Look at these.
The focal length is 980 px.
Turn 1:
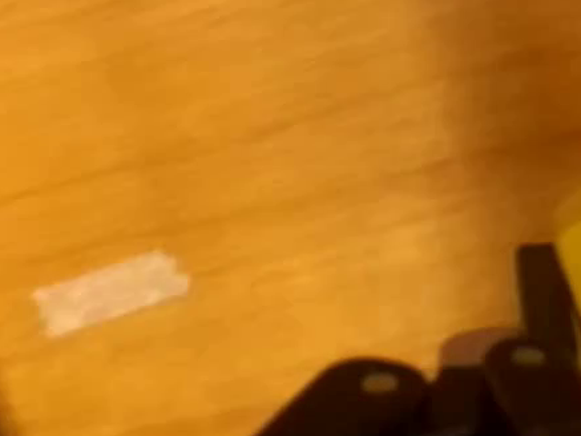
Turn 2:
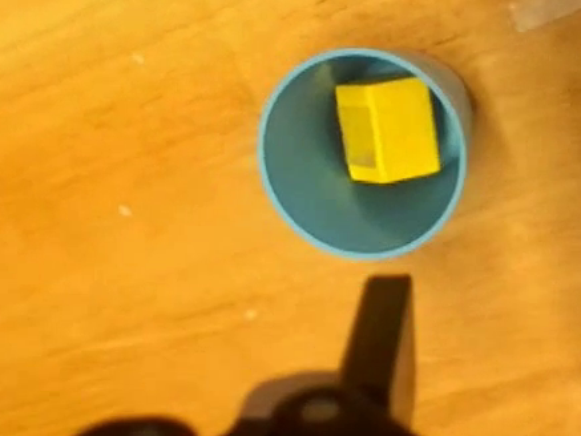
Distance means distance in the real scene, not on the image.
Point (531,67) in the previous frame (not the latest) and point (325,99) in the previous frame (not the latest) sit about 5.0 cm from each other.
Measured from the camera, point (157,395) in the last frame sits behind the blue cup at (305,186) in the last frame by 10.0 cm.
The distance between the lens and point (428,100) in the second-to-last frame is 22.9 cm.
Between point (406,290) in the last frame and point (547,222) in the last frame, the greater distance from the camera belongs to point (547,222) in the last frame.
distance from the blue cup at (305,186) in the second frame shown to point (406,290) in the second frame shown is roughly 27.3 cm
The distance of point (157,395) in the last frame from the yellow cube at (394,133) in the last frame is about 19.1 cm.
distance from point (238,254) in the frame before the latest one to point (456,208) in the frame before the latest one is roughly 5.6 cm
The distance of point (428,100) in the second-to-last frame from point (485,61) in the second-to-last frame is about 1.6 cm.
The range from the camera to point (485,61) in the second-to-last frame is 22.3 cm.
